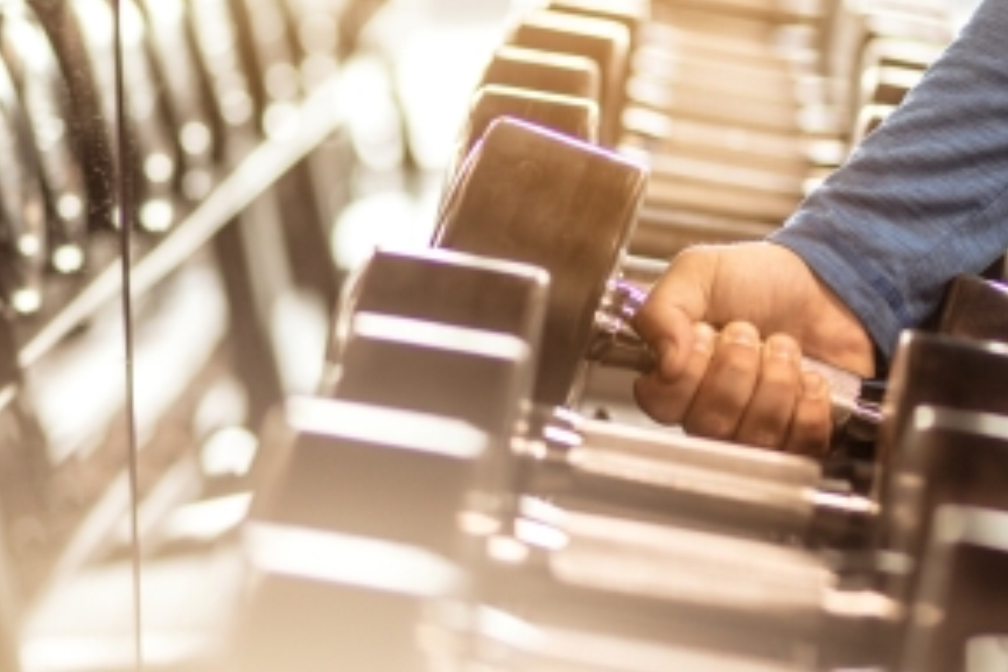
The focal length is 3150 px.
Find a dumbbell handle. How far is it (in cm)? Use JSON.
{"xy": [645, 358], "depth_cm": 126.4}
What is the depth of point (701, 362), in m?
1.262
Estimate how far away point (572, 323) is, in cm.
120.9
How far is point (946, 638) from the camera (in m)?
0.971
